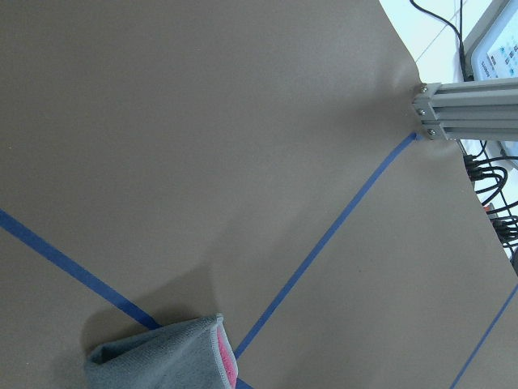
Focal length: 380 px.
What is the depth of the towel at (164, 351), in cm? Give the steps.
Actual size ~ 13.0 cm
Edge pixels: (92, 351), (231, 351)
Apparent size = 231 - 92 = 139 px
Distance from the camera = focal length * actual size / apparent size = 380 * 13.0 / 139 = 35.5 cm
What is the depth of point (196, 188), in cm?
34.4
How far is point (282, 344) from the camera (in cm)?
42.2
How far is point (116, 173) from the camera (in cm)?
31.0
